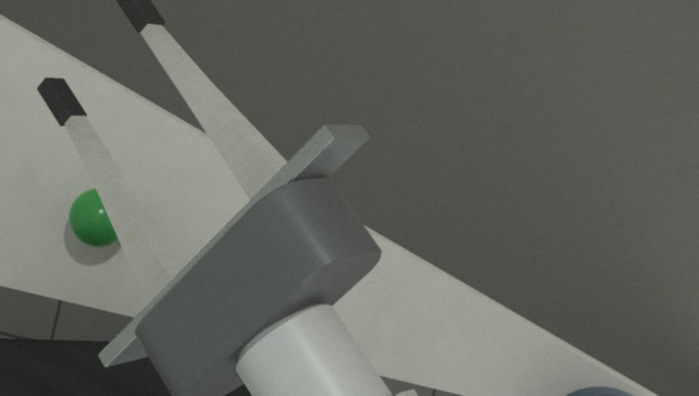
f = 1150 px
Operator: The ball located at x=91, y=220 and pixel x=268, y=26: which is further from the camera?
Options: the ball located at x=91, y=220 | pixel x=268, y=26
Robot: pixel x=268, y=26
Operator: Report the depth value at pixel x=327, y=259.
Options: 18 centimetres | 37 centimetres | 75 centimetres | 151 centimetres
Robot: 37 centimetres
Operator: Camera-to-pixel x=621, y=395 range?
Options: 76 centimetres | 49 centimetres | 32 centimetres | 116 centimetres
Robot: 76 centimetres
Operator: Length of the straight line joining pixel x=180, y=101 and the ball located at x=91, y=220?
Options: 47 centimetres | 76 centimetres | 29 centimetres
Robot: 76 centimetres
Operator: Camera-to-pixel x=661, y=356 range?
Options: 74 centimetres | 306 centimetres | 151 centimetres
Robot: 151 centimetres
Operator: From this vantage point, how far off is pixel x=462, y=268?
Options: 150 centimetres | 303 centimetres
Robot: 150 centimetres
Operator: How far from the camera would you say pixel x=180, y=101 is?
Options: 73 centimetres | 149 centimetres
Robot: 149 centimetres
